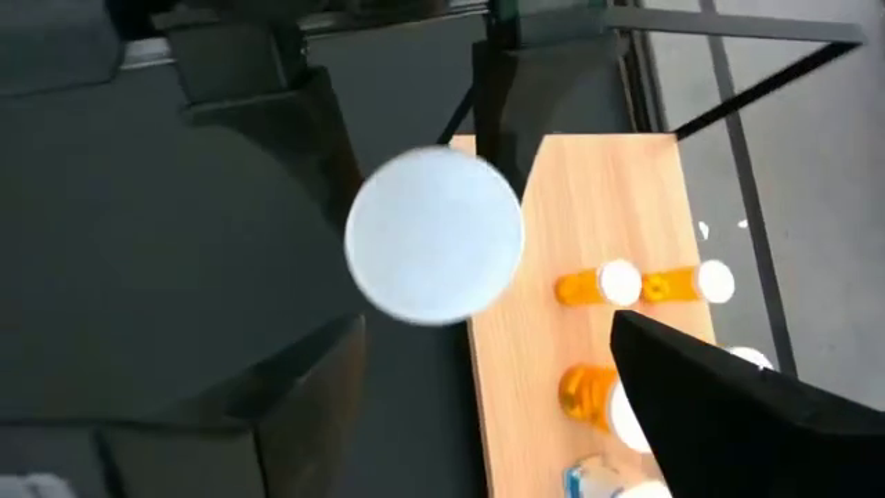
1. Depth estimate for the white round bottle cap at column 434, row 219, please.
10.9 cm
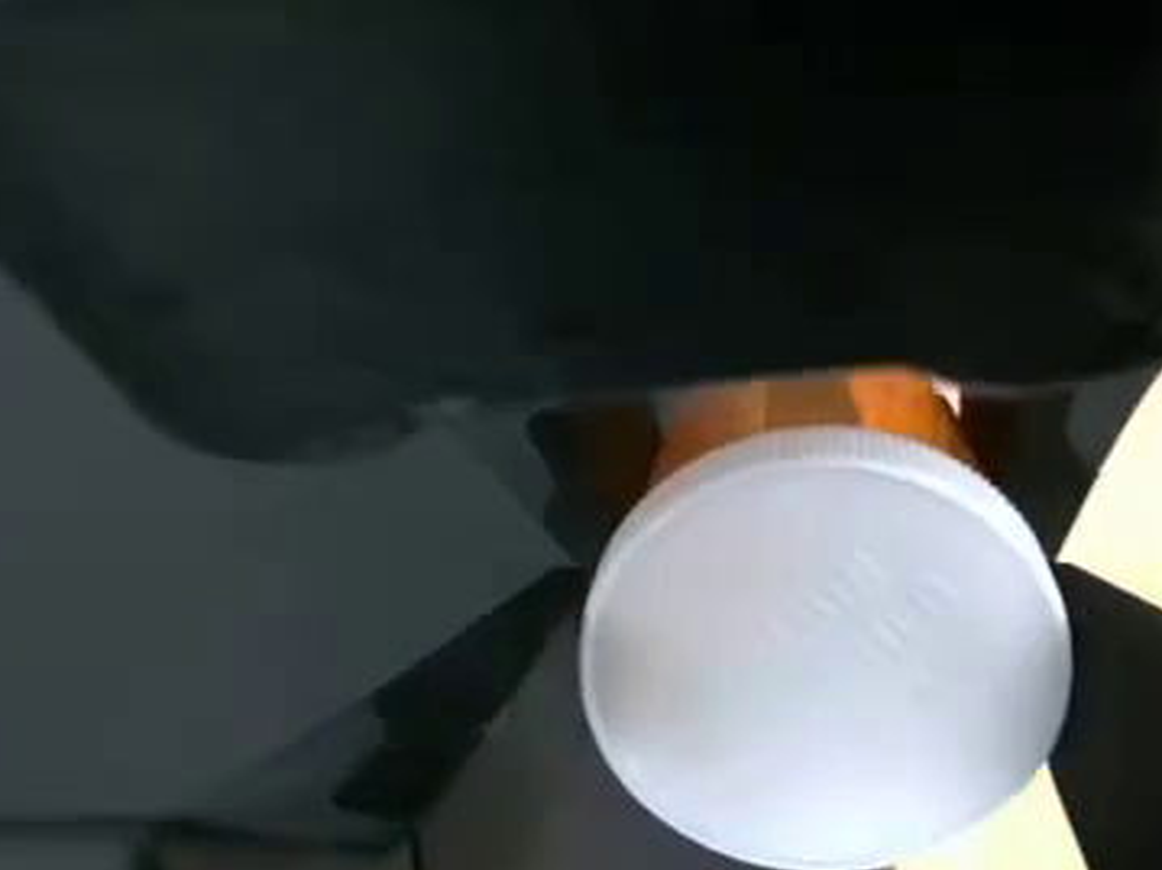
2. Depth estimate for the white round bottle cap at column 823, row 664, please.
9.4 cm
